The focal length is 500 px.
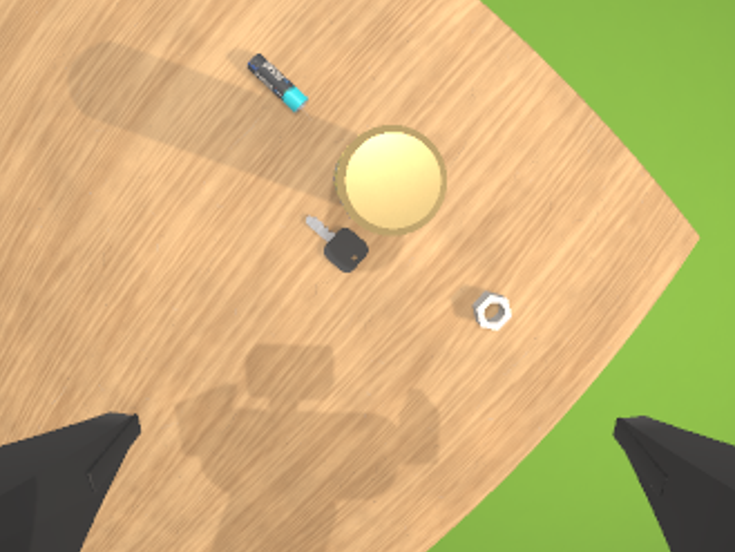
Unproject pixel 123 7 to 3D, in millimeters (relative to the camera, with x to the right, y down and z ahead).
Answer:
(-192, -204, 316)

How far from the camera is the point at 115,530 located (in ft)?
1.336

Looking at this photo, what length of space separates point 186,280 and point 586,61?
107.6 cm

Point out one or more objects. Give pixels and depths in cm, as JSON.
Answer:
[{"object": "nut", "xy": [499, 316], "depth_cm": 38.2}, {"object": "can", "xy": [392, 179], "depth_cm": 22.8}, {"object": "key", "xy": [340, 244], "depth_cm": 36.3}, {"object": "battery", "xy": [278, 83], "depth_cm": 32.6}]

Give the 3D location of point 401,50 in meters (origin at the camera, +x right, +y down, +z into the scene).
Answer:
(0.024, -0.166, 0.341)

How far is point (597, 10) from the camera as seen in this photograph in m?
1.012

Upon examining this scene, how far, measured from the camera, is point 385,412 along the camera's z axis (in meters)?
0.398

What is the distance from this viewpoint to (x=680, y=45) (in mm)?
1043

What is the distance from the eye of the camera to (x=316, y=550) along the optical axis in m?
0.424

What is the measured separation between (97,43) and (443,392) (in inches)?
15.52

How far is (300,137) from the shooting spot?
0.349 metres

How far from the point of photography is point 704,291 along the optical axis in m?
1.190

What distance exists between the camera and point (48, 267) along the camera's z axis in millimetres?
352
